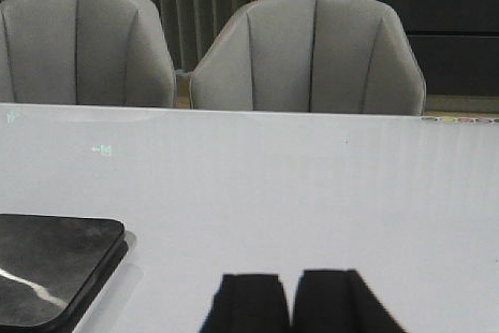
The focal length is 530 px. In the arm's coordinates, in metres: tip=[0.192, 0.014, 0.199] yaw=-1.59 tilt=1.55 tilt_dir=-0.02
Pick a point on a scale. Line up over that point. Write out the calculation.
Scale: at (25, 291)
Going straight down, the gripper lands at: (291, 311)
Error right in the image ≈ -0.187 m
Error up in the image ≈ 0.215 m
Image right, in the arm's axes = (cos(yaw), sin(yaw)) = (cos(-1.59), sin(-1.59)) = (-0.019, -1.000)
Image up, in the arm's axes = (-sin(yaw), cos(yaw)) = (1.000, -0.019)
Move = error right × image right + error up × image up = -0.187 × (-0.019, -1.000) + 0.215 × (1.000, -0.019) = (0.219, 0.183) m
New position = tip + move = (0.192, 0.014) + (0.219, 0.183) = (0.411, 0.197) m
Distance to move = √(0.219² + 0.183²) = 0.285 m
Lined up before the move (within 0.02 m)? 0.285 ≥ 0.02, so no
